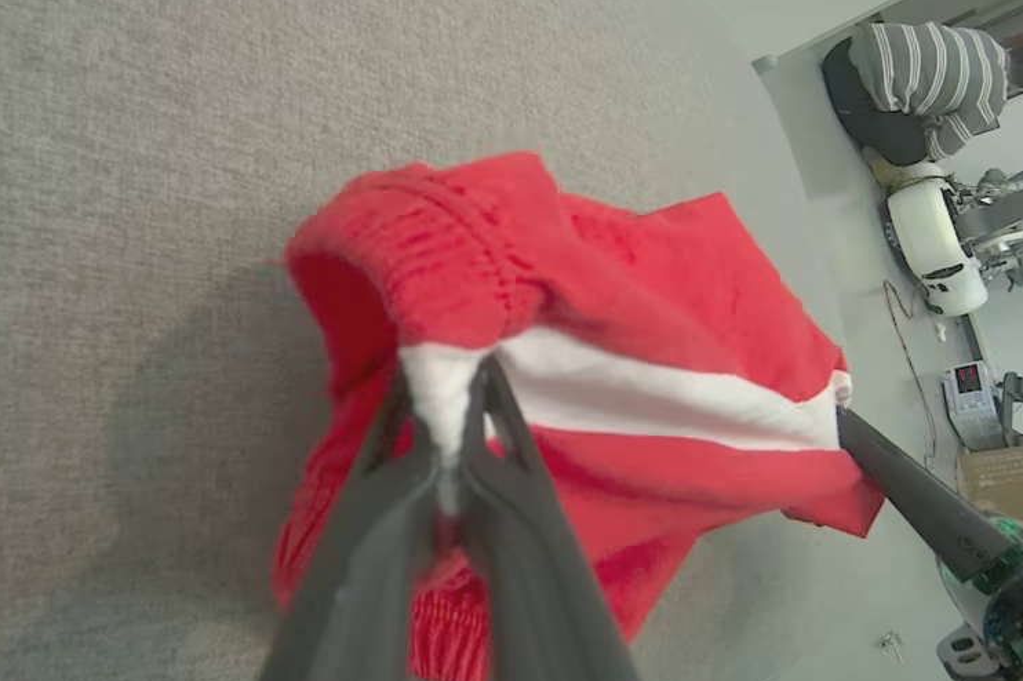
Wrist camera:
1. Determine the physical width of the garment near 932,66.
In reality, the garment near 932,66 is 44.1 cm wide.
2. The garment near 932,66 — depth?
The distance from the camera to the garment near 932,66 is 212.9 cm.
